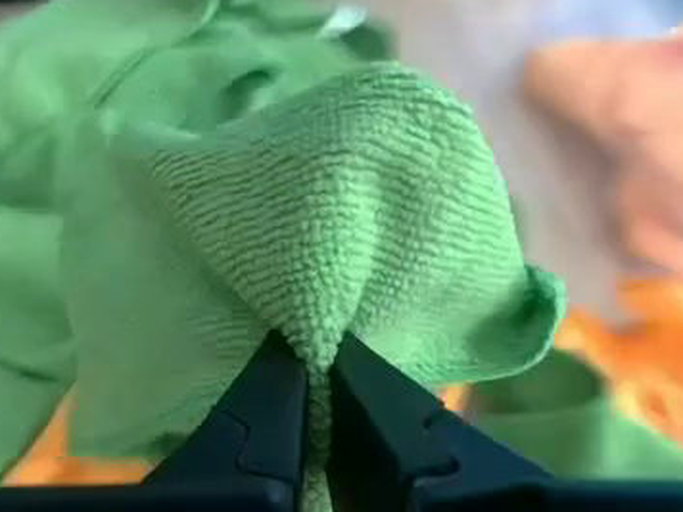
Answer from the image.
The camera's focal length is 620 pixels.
Prompt: Say the depth of point [653, 284]. (Unit: inches) Tell me briefly.
Response: Estimated at 13 in.

Prompt: I'm trying to tell which is farther from the camera, point [48, 133] or point [461, 445]. Tell me briefly.
Response: Looks like point [48, 133].

Prompt: How far is point [375, 361] from me, looking through this camera, in inches? Tell me briefly.
Response: That's 4 in.

Prompt: Out of point [154, 307] and point [267, 420], which is closer in? Tell me briefly.
Response: Point [267, 420] is closest.

Prompt: What depth does the camera see point [620, 139] at, in inches? Tell me briefly.
Response: 15 in, roughly.

Prompt: Using depth, how far is point [375, 361] from point [461, 445], in inches? Tell me briefly.
Response: My estimate is 1 in.

